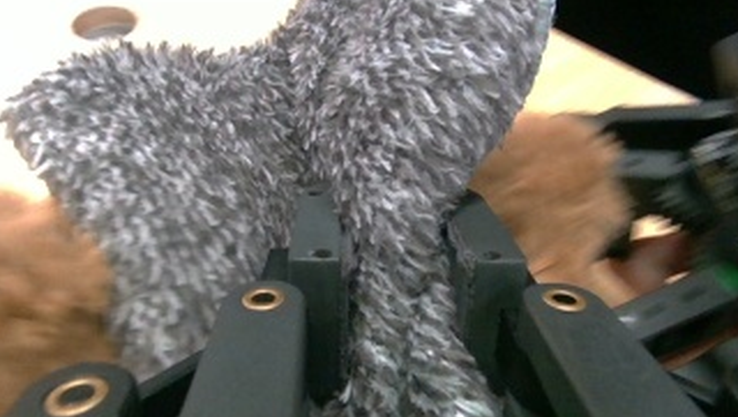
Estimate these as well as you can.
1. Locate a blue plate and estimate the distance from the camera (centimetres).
not visible
2. How far into the scene is the grey fuzzy cloth @ (374, 187), counting from the camera? (Unit: centimetres) Just the number.
9.5
